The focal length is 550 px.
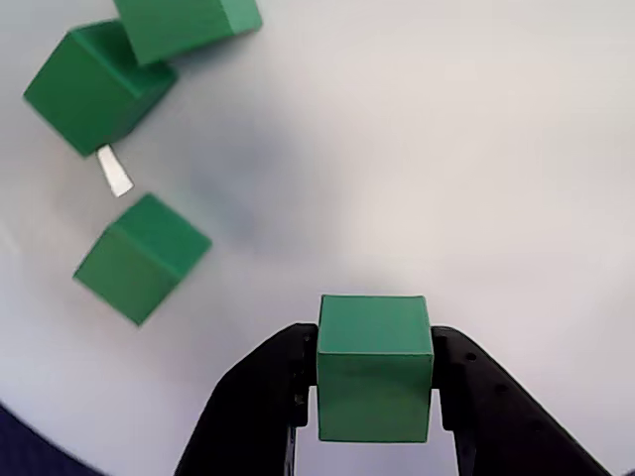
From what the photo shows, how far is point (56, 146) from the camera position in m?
0.122

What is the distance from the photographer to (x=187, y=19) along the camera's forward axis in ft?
0.284

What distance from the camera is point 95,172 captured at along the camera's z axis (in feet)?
0.411

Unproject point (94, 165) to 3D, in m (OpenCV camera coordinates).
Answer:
(-0.068, -0.018, 0.125)

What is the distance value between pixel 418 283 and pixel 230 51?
72 mm

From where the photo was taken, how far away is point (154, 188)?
0.420 ft

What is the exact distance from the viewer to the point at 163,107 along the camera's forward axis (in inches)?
4.72

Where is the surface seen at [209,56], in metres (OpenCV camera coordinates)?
(-0.034, -0.041, 0.114)

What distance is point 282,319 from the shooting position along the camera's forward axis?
144mm

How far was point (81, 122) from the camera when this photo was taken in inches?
3.78

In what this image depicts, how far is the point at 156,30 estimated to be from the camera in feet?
0.289

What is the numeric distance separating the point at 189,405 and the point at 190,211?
0.238 ft

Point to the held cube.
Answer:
[373,365]
